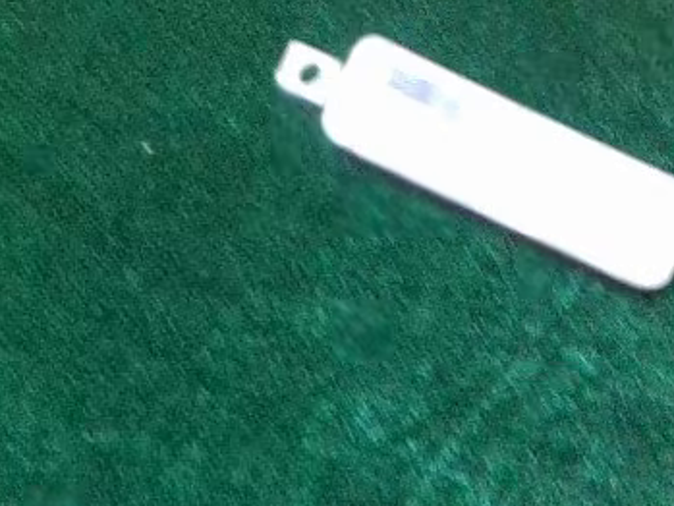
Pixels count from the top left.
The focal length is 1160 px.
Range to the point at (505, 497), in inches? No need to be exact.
16 in.
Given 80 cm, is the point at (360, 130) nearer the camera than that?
Yep.
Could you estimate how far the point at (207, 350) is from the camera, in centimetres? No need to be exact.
39 cm.
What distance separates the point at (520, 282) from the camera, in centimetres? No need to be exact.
40 cm.
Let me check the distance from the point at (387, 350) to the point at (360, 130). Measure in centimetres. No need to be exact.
7 cm.
